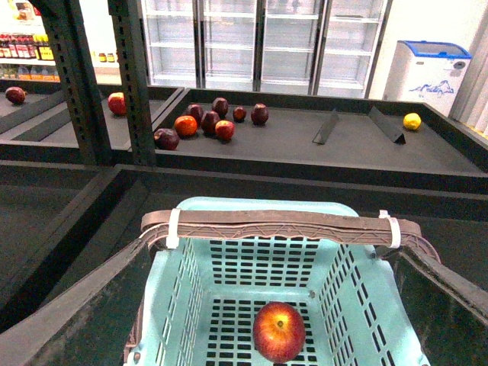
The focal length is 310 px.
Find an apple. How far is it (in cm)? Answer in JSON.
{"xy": [278, 331], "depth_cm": 44.4}
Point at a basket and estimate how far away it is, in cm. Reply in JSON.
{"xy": [259, 262], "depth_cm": 54.4}
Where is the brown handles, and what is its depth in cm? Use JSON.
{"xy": [282, 226], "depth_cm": 27.7}
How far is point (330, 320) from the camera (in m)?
0.49
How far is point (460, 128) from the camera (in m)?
1.16
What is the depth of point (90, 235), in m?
0.69
